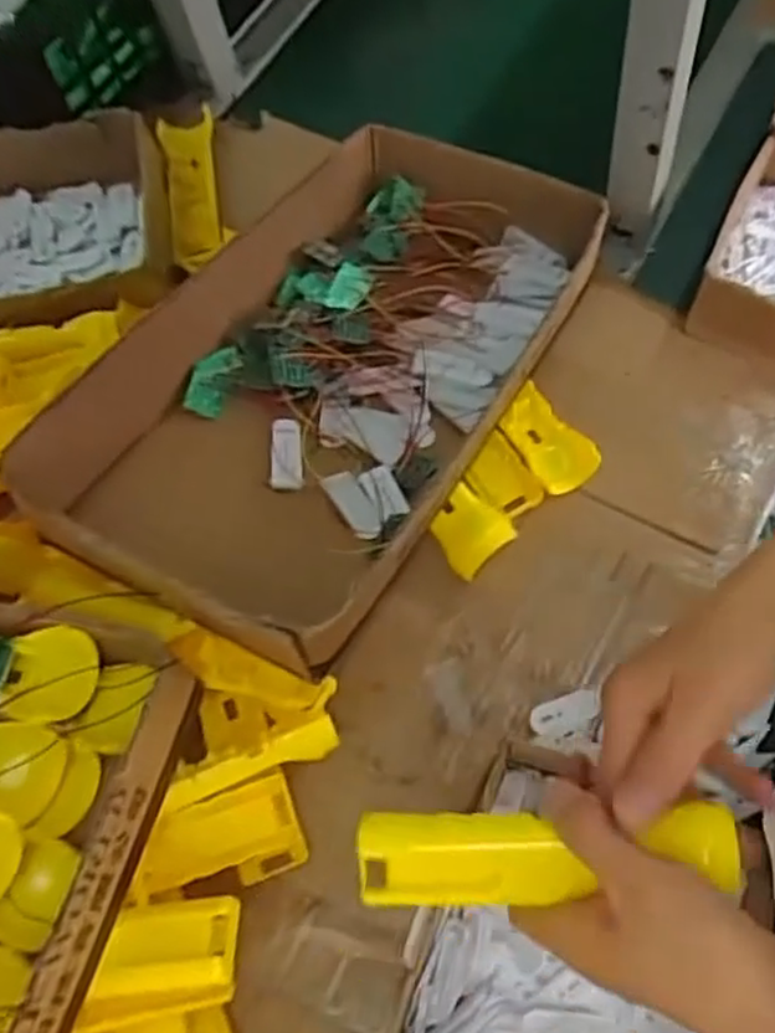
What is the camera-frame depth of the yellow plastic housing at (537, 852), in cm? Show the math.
Opposite edges: (358, 864), (740, 850)
Physical size parallel to the image plane: about 16.6 cm
Size in the image = sqrt((740 - 358)^2 + (864 - 850)^2) = 382 px
Focal length: about 840 px
Depth = focal length * physical size / size in the image = 840 * 16.6 / 382 = 36.5 cm
